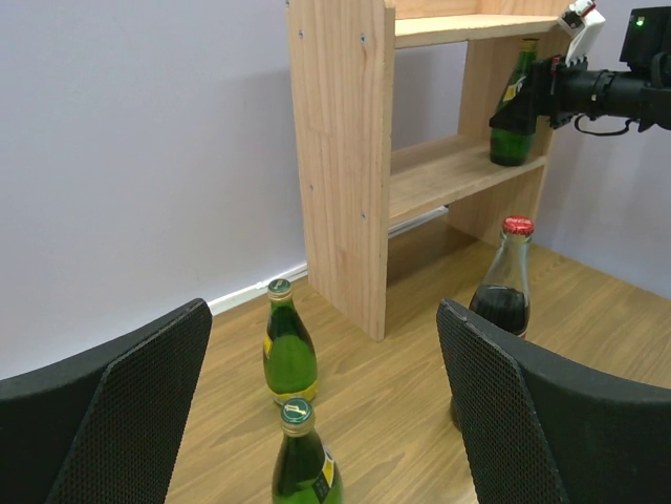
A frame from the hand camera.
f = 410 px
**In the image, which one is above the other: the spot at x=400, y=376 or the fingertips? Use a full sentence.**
In the image, the fingertips are above the spot at x=400, y=376.

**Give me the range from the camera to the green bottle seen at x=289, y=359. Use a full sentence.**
The green bottle seen at x=289, y=359 is at a depth of 500 millimeters.

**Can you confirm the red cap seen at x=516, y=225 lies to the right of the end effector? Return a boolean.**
True

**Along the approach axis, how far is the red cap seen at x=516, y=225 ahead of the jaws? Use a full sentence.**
Along the tool axis, the red cap seen at x=516, y=225 sits beyond the tool tip by 178 millimeters.

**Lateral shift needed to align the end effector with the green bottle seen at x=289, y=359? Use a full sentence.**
The off-center distance of the green bottle seen at x=289, y=359 from the gripper centerline is 52 millimeters left.

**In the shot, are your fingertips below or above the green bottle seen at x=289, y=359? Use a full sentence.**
In the shot, the fingertips are above the green bottle seen at x=289, y=359.

